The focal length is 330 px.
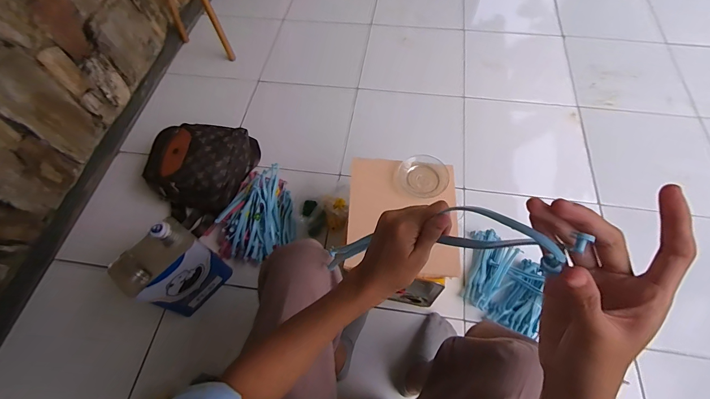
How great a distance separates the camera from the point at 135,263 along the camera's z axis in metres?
0.705

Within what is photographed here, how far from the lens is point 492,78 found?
124.3 cm

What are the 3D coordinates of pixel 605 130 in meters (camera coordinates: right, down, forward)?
(0.806, -0.223, 1.071)

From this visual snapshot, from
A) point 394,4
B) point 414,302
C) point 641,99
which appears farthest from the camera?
point 394,4

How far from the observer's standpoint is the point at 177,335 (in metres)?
0.856

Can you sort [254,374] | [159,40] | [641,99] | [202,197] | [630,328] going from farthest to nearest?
[159,40] → [641,99] → [202,197] → [254,374] → [630,328]

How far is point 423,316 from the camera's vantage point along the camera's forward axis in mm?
841

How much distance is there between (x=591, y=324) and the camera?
0.638ft

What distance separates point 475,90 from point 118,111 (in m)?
1.233

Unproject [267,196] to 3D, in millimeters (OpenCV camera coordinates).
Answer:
(-237, -7, 902)

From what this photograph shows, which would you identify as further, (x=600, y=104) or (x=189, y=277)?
(x=600, y=104)

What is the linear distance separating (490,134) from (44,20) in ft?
4.398

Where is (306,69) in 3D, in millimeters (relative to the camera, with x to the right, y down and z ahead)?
(-191, -507, 1300)

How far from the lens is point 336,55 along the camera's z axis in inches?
51.30

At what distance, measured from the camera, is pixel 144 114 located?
118.3 centimetres

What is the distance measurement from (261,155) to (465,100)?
2.422 feet

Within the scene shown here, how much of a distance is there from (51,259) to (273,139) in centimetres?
71.3

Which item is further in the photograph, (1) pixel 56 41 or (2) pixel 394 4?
(2) pixel 394 4

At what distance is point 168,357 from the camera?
84.3cm

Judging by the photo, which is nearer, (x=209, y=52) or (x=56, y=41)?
(x=56, y=41)

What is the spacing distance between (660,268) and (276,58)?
1.372m

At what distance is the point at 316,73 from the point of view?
129.1 centimetres

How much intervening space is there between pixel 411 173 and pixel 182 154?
63.7 cm
